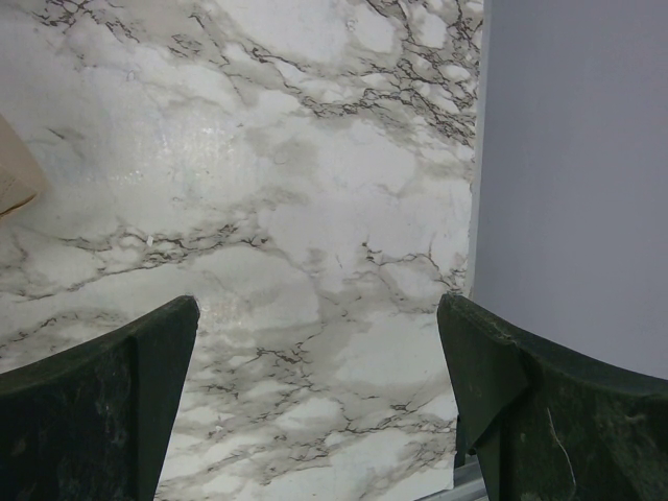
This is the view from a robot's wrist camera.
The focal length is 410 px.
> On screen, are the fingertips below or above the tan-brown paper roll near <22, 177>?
Below.
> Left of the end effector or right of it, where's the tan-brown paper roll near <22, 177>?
Left.
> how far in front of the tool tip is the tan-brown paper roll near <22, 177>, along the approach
3.0 cm.
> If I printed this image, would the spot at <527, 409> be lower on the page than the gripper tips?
Yes.
